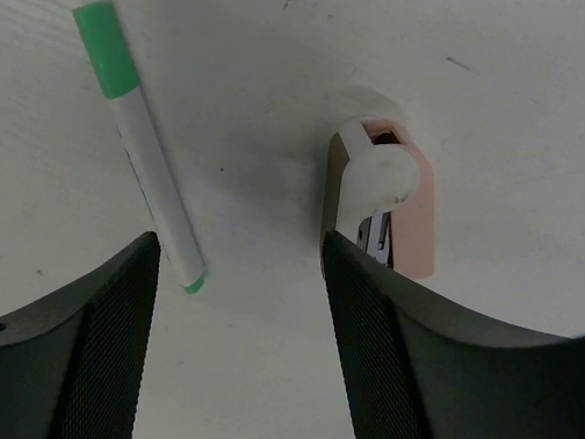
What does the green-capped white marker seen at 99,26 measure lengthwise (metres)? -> Approx. 0.125 m.
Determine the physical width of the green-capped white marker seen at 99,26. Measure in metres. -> Approx. 0.013 m.
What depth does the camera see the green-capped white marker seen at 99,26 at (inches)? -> Approx. 6.0 in.
